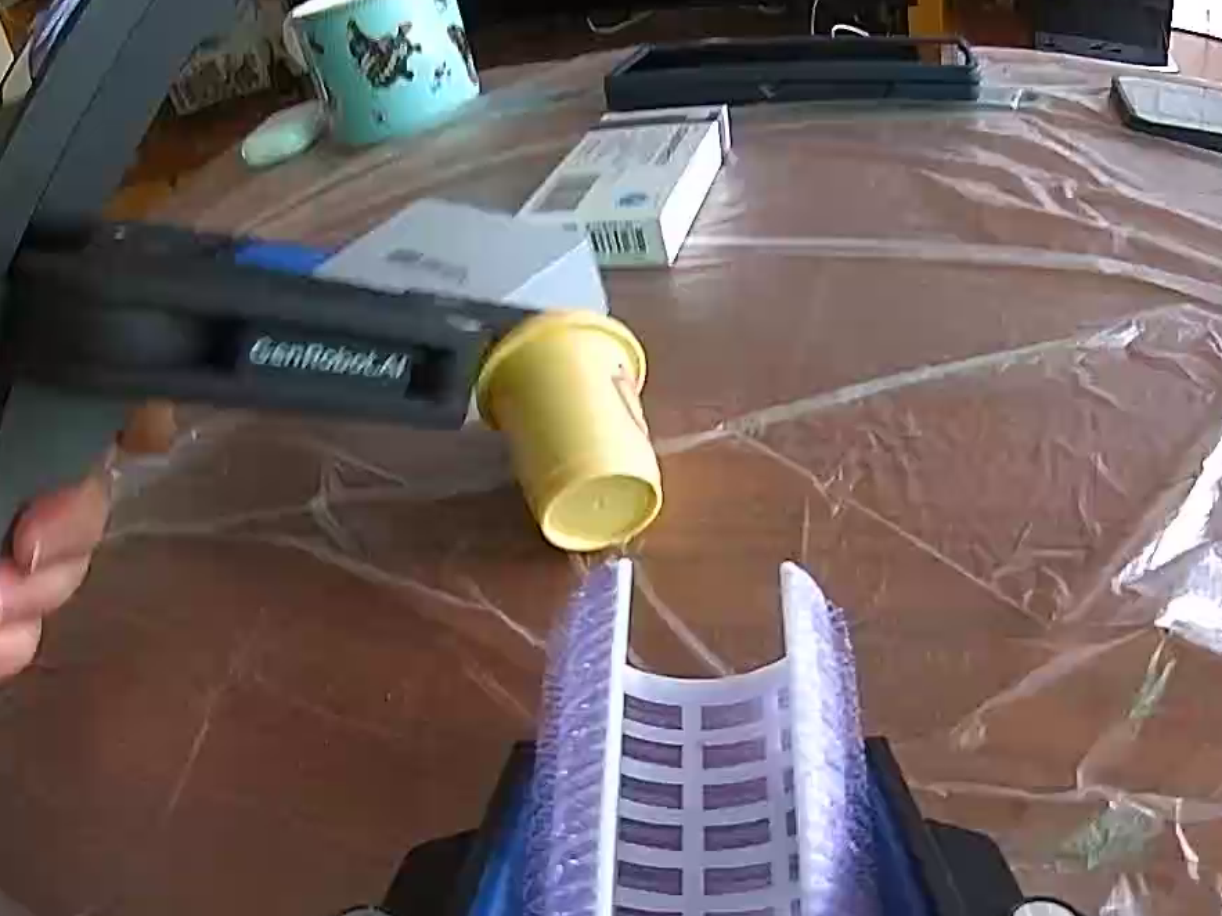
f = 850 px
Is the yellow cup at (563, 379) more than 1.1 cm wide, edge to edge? yes
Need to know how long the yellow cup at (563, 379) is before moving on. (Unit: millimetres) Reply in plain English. The longest measurement of the yellow cup at (563, 379) is around 48 mm.
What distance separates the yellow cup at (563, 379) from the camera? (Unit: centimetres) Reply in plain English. Along the camera's viewing axis, the yellow cup at (563, 379) is 16.1 cm out.
